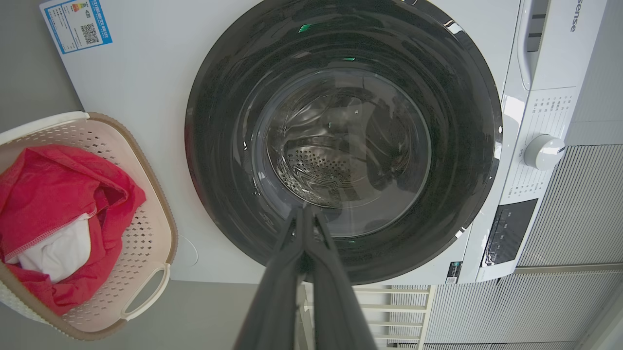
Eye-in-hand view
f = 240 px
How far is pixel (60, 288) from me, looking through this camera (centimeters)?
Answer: 30 cm
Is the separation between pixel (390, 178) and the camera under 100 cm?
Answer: yes
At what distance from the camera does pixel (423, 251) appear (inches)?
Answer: 15 in
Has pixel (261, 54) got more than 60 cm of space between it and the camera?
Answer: no
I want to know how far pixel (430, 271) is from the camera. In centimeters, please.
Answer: 46 cm
